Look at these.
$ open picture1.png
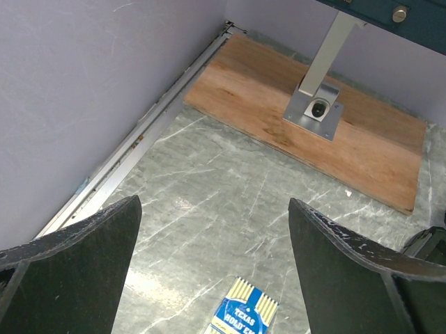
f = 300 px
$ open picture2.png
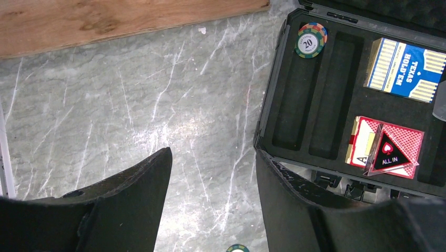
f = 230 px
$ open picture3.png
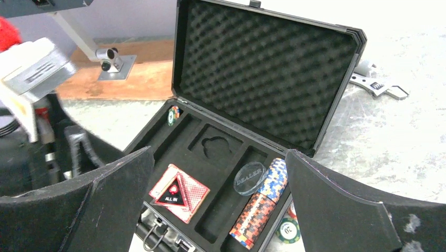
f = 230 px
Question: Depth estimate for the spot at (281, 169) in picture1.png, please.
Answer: Judging by eye, the spot at (281, 169) in picture1.png is 51 centimeters from the camera.

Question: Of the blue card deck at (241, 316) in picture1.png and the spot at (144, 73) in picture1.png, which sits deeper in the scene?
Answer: For the blue card deck at (241, 316) in picture1.png versus the spot at (144, 73) in picture1.png, the deeper object is the spot at (144, 73) in picture1.png.

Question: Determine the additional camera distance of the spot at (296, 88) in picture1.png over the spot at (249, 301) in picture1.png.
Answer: Taking the spot at (249, 301) in picture1.png as the reference, the spot at (296, 88) in picture1.png is farther away by 20 centimeters.

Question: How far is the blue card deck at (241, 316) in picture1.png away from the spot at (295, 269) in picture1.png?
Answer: Measured in 3D, the distance from the blue card deck at (241, 316) in picture1.png to the spot at (295, 269) in picture1.png is 11 centimeters.

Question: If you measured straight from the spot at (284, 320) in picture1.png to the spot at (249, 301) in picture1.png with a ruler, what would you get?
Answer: The distance of the spot at (284, 320) in picture1.png from the spot at (249, 301) in picture1.png is about 6 centimeters.

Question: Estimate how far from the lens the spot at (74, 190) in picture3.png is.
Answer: The photo places the spot at (74, 190) in picture3.png at a depth of 8 centimeters.

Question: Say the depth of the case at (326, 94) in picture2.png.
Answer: The distance from the camera to the case at (326, 94) in picture2.png comes out to 33 centimeters.

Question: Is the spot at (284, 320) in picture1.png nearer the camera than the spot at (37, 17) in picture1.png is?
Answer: no

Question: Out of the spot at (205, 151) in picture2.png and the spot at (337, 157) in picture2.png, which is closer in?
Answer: Of the spot at (205, 151) in picture2.png and the spot at (337, 157) in picture2.png, the camera is closer to the spot at (337, 157) in picture2.png.

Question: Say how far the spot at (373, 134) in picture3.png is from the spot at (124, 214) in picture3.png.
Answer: Measured point to point, the spot at (373, 134) in picture3.png and the spot at (124, 214) in picture3.png are 47 centimeters apart.

